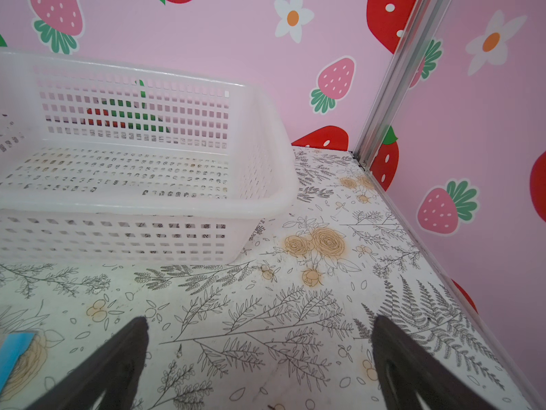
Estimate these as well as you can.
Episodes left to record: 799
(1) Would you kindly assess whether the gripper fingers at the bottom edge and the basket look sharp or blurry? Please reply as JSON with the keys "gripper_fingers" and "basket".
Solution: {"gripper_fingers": "blurry", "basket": "sharp"}
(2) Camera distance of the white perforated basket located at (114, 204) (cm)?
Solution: Roughly 12.0cm.
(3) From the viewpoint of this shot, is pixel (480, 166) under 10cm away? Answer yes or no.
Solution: no
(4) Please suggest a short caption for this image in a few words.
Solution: White basket on a floral-patterned surface
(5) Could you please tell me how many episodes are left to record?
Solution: There are 799 episodes left to record.
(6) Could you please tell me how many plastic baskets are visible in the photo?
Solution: There is one plastic basket in the photo.
